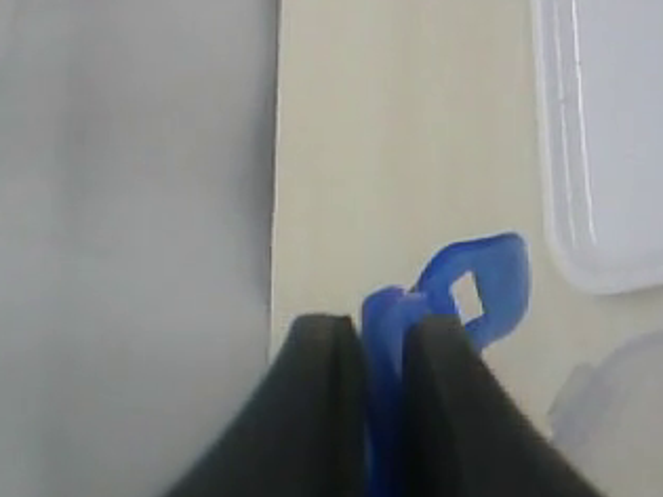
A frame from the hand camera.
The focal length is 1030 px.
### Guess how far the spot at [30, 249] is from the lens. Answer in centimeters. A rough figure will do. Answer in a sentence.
By my estimate, the spot at [30, 249] is 57 centimeters from the camera.

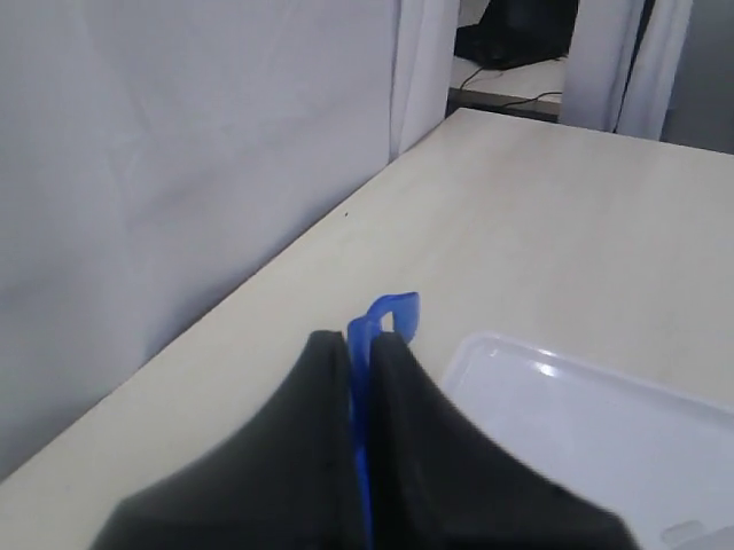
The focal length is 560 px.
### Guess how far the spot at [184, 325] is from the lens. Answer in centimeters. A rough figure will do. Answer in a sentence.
By my estimate, the spot at [184, 325] is 55 centimeters from the camera.

